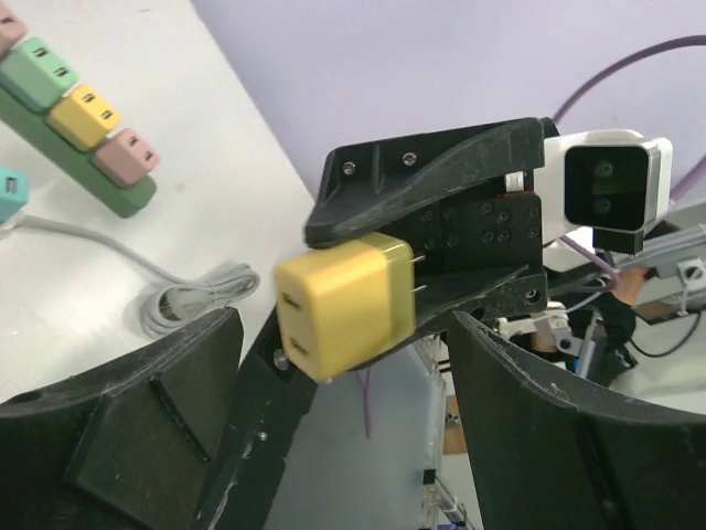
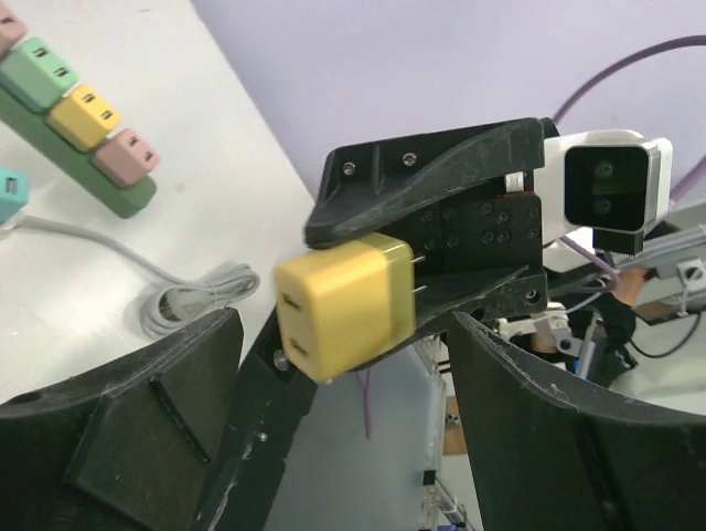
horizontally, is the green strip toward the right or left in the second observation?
Left
